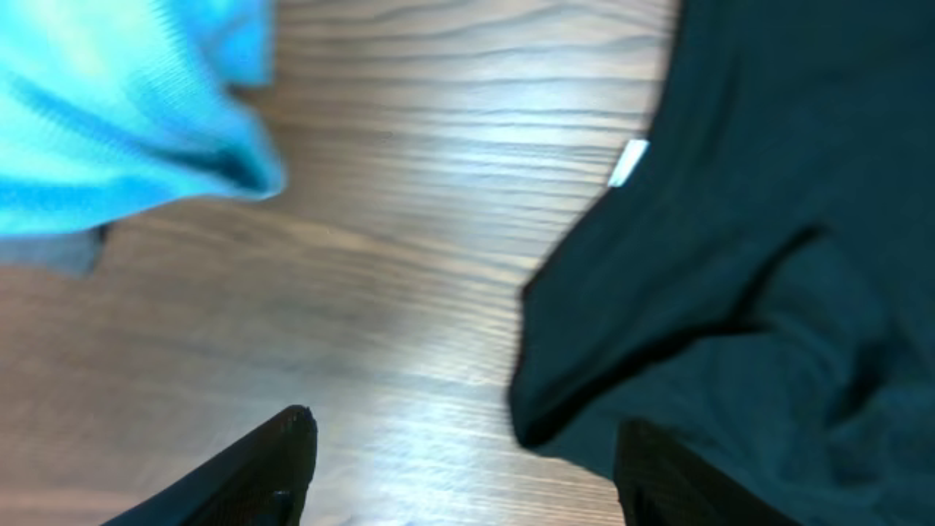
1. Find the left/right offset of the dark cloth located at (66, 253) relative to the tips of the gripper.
Roughly 17.3 cm to the left for the dark cloth located at (66, 253).
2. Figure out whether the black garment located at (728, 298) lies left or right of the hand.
Confirmed: right.
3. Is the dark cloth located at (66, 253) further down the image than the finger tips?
No.
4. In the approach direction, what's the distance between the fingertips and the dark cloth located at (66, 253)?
Around 11.3 cm forward.
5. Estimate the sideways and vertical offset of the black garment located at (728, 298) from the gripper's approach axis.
In the tool frame, pointing the fingers straight at the black garment located at (728, 298) calls for a shift of 14.3 cm to the right and 5.9 cm down.
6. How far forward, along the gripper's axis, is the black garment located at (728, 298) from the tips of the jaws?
Around 15.5 cm forward.
